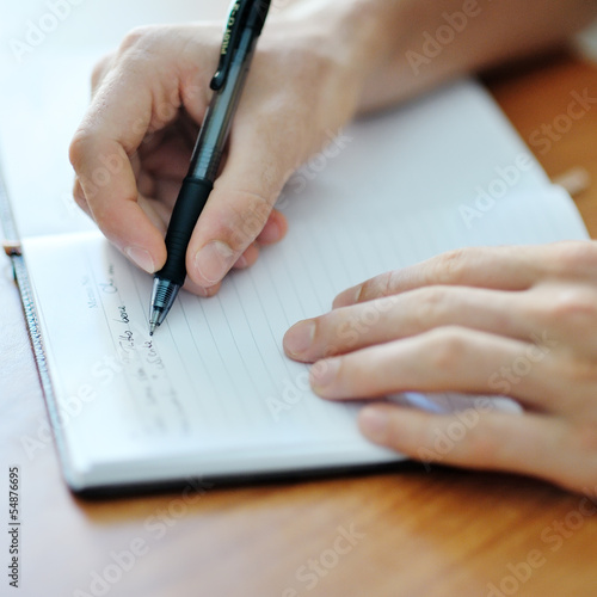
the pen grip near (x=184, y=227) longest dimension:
36 millimeters
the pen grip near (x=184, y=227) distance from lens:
348 millimeters
